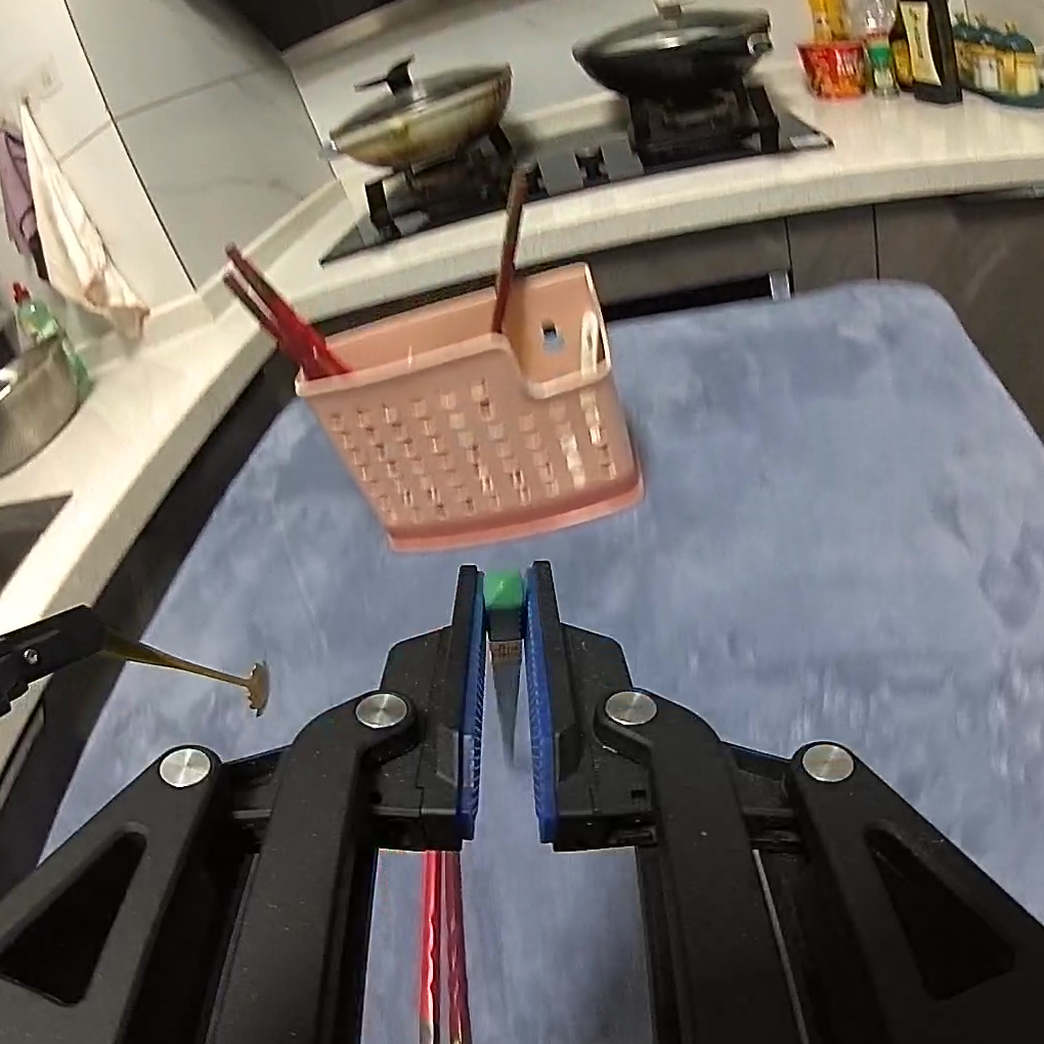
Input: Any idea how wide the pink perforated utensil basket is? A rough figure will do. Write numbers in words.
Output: one hundred seventy-nine millimetres
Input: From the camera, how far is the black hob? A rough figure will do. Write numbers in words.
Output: eight hundred twenty-seven millimetres
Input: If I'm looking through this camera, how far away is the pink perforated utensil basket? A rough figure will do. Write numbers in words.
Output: three hundred seventy-eight millimetres
